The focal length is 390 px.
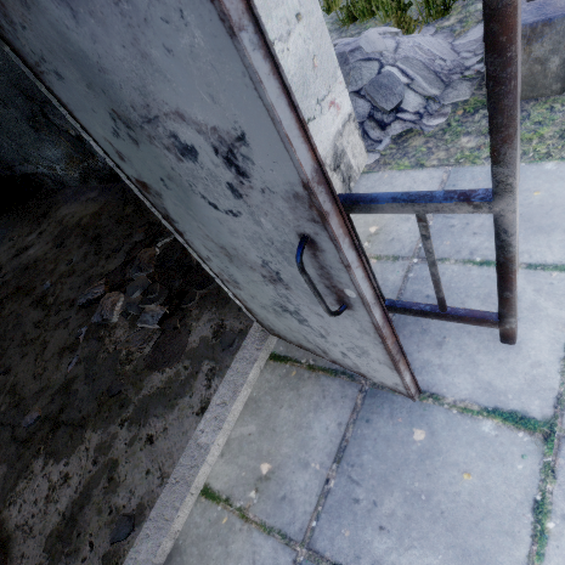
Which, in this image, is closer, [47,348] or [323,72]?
[323,72]

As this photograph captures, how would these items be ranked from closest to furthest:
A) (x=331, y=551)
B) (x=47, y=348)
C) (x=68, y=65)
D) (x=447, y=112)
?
(x=68, y=65) < (x=331, y=551) < (x=447, y=112) < (x=47, y=348)

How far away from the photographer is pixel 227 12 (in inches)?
31.1

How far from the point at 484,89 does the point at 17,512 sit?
5.30 meters

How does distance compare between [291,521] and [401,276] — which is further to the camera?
[401,276]

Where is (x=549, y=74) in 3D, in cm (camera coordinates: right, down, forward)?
(210, -162, 313)

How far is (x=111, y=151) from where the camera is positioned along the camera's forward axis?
1762mm

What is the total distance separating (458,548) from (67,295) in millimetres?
4569

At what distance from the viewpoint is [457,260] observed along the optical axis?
2657 millimetres

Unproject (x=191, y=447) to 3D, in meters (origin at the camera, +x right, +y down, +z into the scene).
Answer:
(-0.61, 1.12, 2.55)

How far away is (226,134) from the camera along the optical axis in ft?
3.68

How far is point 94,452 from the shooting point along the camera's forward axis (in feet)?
9.56

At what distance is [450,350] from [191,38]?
2.06 metres

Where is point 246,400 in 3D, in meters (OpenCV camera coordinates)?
(-0.25, 0.84, 2.71)

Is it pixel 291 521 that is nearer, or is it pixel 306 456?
pixel 291 521

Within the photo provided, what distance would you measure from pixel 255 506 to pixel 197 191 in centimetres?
181

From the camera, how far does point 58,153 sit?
6162mm

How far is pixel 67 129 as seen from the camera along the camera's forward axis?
5.49m

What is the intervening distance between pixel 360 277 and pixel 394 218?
2.00 m

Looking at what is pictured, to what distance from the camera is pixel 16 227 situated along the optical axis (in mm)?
6950

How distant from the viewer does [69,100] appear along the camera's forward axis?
1583 millimetres

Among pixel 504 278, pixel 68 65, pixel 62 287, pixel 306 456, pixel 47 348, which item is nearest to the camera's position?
pixel 68 65

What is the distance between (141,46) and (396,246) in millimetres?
2320
